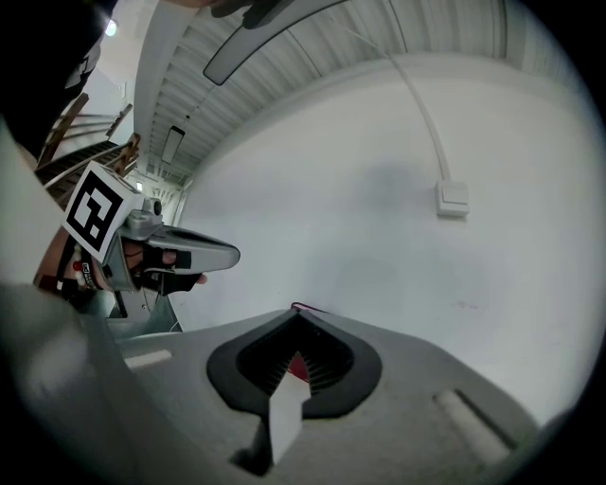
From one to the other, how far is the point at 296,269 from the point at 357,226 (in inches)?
10.03

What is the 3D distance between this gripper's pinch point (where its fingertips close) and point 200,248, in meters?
0.103

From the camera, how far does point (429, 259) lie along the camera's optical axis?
11.60 inches

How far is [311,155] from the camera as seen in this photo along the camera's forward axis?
0.591 metres

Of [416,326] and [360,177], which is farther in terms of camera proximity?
[360,177]

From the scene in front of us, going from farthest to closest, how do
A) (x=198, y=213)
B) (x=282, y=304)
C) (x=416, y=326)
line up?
(x=198, y=213), (x=282, y=304), (x=416, y=326)

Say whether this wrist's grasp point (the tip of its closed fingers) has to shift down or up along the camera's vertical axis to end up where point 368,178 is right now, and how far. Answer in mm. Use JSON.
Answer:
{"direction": "up", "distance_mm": 257}

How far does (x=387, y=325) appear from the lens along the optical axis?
316 mm

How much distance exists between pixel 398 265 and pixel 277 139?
922mm

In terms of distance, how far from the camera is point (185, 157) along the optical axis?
2087 mm

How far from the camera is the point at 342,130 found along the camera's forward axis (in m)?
0.526

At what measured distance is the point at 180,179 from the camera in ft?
9.115

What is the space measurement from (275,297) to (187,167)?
3.173m

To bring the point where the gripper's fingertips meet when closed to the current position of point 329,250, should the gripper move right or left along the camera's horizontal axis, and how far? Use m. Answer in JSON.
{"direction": "right", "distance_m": 0.098}

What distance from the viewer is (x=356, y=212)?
43.1 cm

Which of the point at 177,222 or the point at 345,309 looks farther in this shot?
the point at 177,222

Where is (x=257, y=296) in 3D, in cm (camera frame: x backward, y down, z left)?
(-59.8, 24.7, 19.4)

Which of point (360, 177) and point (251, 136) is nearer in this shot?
point (360, 177)

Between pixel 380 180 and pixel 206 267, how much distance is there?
1.622ft

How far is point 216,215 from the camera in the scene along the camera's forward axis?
1.028m

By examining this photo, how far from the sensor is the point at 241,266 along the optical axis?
2.291 feet

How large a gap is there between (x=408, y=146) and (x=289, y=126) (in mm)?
706

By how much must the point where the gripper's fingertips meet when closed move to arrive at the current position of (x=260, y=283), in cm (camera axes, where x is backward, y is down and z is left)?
(-49.2, 13.6, 16.8)

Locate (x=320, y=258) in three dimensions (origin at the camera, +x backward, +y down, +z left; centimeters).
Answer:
(-46.9, 5.9, -6.5)

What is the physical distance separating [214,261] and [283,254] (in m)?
0.423

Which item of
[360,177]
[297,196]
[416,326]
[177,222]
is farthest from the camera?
[177,222]

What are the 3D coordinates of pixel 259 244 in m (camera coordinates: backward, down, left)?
(-0.651, 0.021, 0.191)
